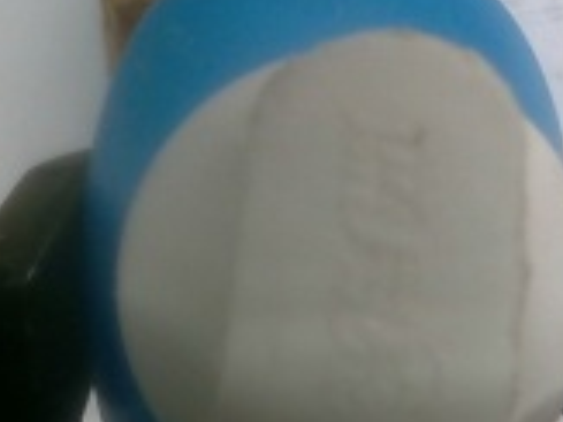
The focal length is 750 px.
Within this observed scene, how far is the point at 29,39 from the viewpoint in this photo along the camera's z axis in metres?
0.43

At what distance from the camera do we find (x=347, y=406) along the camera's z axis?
66 mm

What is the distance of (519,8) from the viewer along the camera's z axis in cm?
42.4

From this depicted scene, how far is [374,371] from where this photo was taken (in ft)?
0.21

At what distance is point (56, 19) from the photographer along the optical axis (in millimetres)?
434

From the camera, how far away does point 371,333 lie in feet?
0.21
